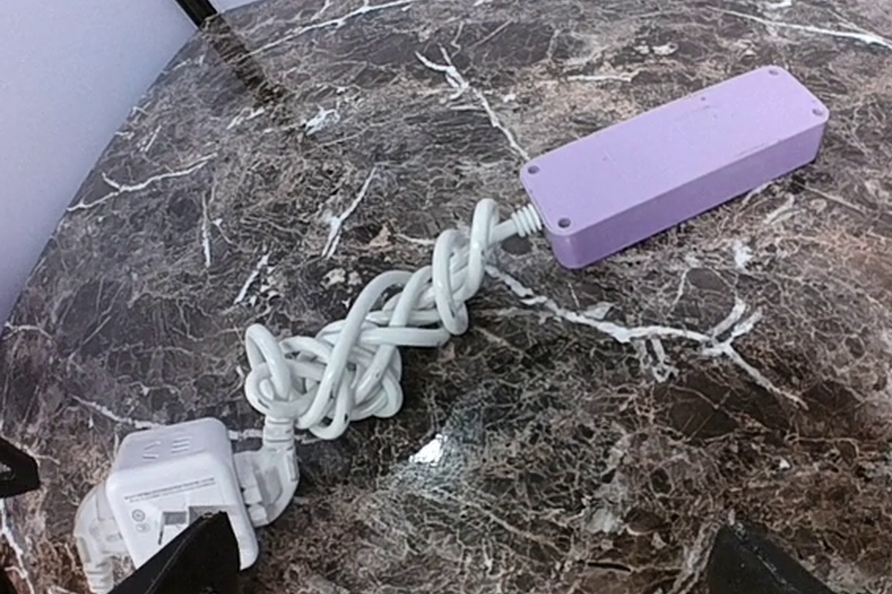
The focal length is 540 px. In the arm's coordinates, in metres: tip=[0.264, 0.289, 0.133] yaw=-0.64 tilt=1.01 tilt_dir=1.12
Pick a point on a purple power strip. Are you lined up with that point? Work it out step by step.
Purple power strip: at (676, 170)
Spot straight below the gripper: (583, 568)
Gap right in the picture ≈ 0.062 m
Gap up in the picture ≈ 0.160 m
Picture right, in the arm's axes = (cos(yaw), sin(yaw)) = (cos(-0.64), sin(-0.64)) = (0.802, -0.597)
Picture up, in the arm's axes = (-sin(yaw), cos(yaw)) = (0.597, 0.802)
Move = gap right × picture right + gap up × picture up = 0.062 × (0.802, -0.597) + 0.160 × (0.597, 0.802) = (0.145, 0.091) m
Goal = tip + move = (0.264, 0.289) + (0.145, 0.091) = (0.409, 0.380) m
Length of the move = √(0.145² + 0.091²) = 0.171 m
Lined up (within 0.02 m)? 0.171 ≥ 0.02, so no
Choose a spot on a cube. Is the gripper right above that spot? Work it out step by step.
Cube: at (169, 487)
Spot straight below the gripper: (583, 568)
Gap right in the picture ≈ -0.150 m
Gap up in the picture ≈ 0.021 m
Picture right, in the arm's axes = (cos(yaw), sin(yaw)) = (cos(-0.64), sin(-0.64)) = (0.802, -0.597)
Picture up, in the arm's axes = (-sin(yaw), cos(yaw)) = (0.597, 0.802)
Move = gap right × picture right + gap up × picture up = -0.150 × (0.802, -0.597) + 0.021 × (0.597, 0.802) = (-0.108, 0.106) m
Goal = tip + move = (0.264, 0.289) + (-0.108, 0.106) = (0.156, 0.395) m
Length of the move = √((-0.108)² + 0.106²) = 0.151 m
Lined up (within 0.02 m)? 0.151 ≥ 0.02, so no
